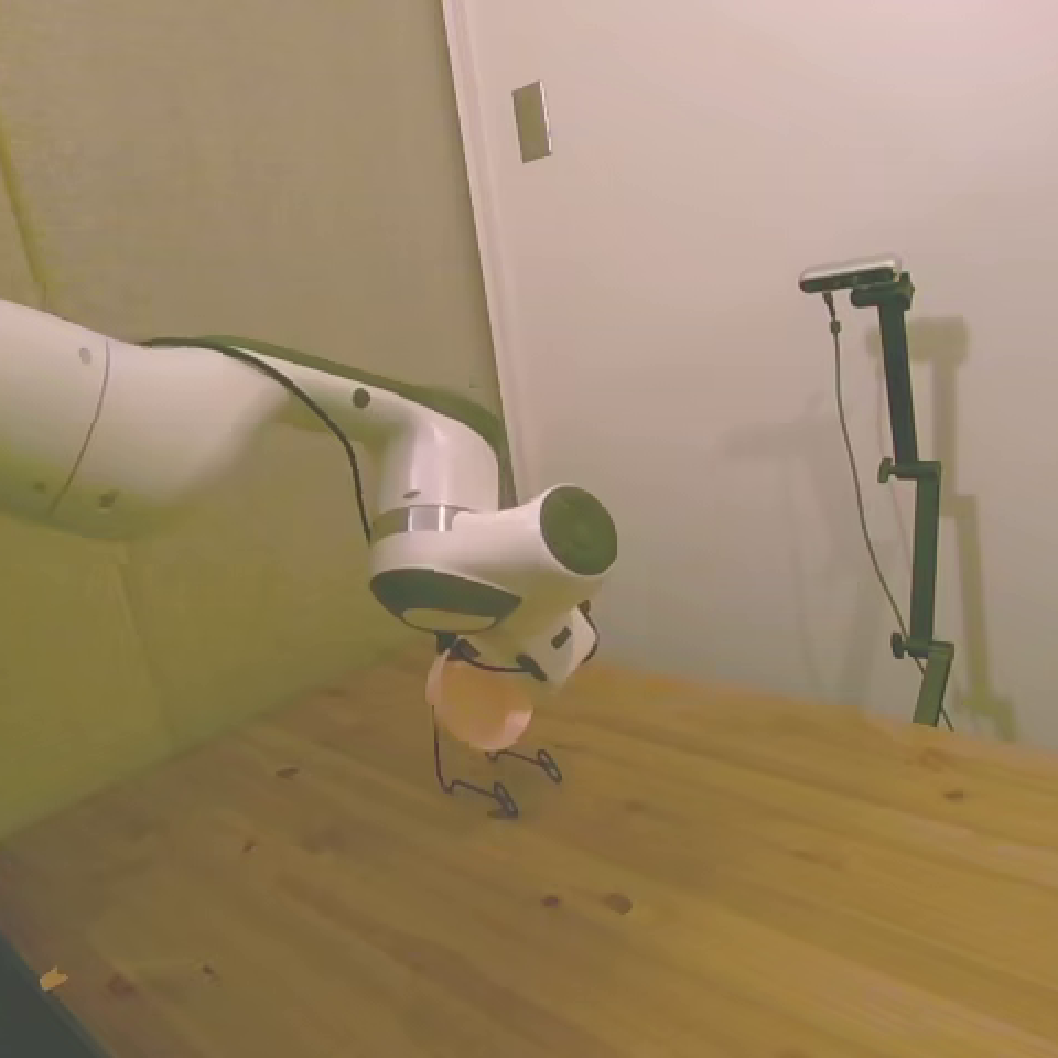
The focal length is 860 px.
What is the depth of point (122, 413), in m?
0.44
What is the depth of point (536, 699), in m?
0.81
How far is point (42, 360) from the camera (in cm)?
41.8
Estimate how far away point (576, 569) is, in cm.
60.6
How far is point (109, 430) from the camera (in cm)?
43.5
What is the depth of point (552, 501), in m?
0.61
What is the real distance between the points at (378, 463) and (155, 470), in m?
0.21
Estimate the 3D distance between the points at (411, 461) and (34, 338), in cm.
25.7
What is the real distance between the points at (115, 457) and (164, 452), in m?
0.02
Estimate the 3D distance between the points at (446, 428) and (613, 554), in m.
0.15
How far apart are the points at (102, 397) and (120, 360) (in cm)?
2.3
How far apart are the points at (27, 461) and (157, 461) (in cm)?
5.8
